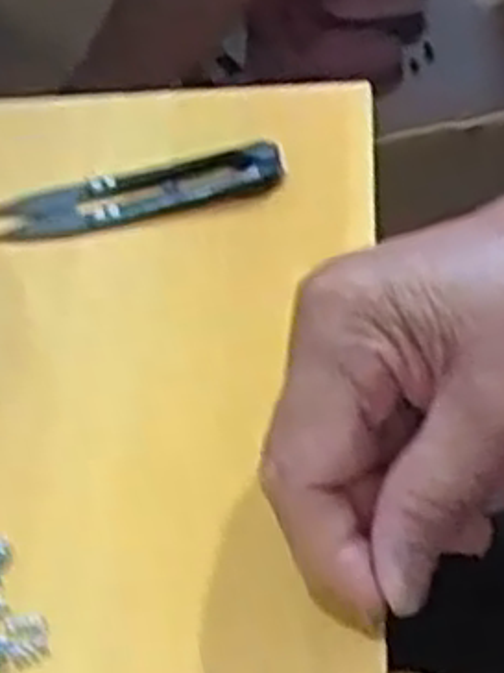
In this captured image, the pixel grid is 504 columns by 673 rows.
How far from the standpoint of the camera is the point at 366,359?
296 millimetres

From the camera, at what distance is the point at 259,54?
48.40 inches

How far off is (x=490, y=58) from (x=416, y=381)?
111.0 cm

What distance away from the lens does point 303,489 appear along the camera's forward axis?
29.9 cm

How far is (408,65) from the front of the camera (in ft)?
4.260

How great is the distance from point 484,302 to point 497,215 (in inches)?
1.34

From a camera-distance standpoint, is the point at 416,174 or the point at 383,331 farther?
the point at 416,174

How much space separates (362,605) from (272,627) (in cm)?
2.7

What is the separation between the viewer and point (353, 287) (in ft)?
0.993

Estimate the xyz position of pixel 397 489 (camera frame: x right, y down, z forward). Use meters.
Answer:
(0.037, 0.039, 0.305)

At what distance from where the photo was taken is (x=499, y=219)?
12.63 inches

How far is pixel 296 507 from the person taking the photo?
0.299 meters

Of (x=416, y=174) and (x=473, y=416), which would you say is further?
(x=416, y=174)

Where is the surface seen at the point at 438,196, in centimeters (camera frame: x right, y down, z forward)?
(13.1, -9.7, 85.3)

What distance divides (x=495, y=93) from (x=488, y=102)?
13mm

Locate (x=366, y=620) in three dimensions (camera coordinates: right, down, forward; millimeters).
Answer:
(30, 74, 311)

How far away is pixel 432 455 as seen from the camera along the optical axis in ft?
0.986

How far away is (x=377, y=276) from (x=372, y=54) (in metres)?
1.018

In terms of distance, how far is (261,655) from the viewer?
317mm

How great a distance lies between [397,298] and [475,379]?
2.8 cm
